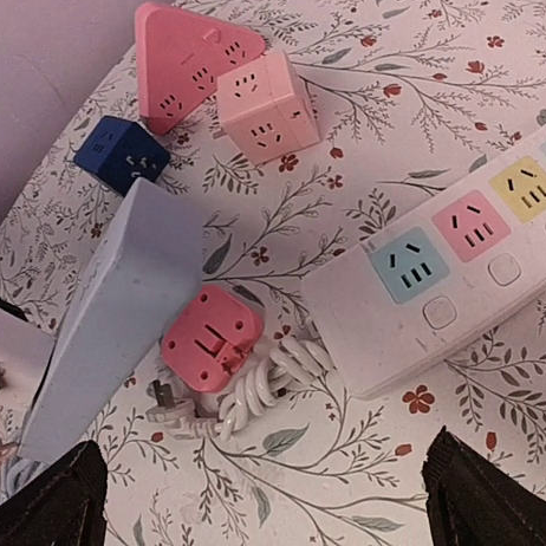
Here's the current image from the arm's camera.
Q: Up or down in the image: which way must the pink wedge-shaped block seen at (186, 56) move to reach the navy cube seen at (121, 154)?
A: down
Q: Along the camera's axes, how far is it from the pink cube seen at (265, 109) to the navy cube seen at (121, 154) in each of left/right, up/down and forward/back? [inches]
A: left by 5.0, down by 0.4, forward by 2.6
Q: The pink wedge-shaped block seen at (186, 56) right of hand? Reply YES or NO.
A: NO.
